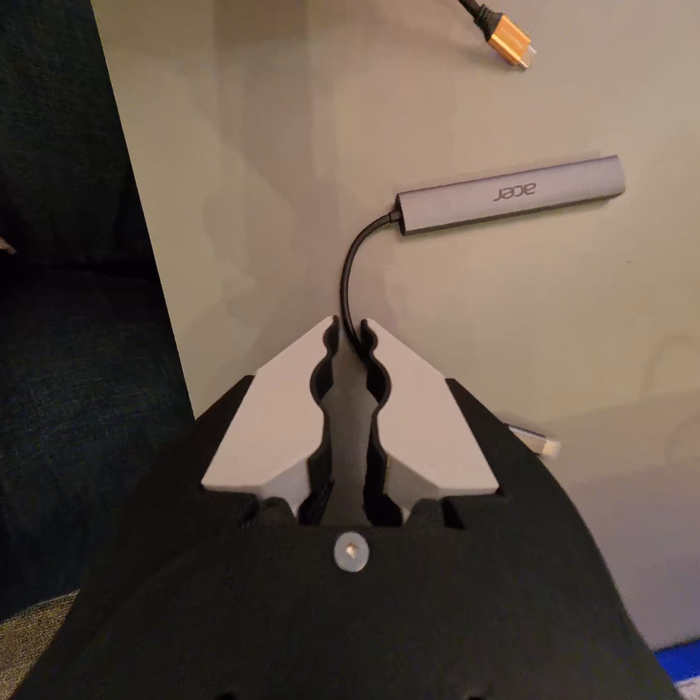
Point (x=184, y=545) — depth (inches)? Number only.

2.1

From point (x=628, y=326), how far is point (x=423, y=288) (inches)? Number only.

4.5

Need depth of point (x=654, y=439) from the camera. In inches, please. Number only.

6.3

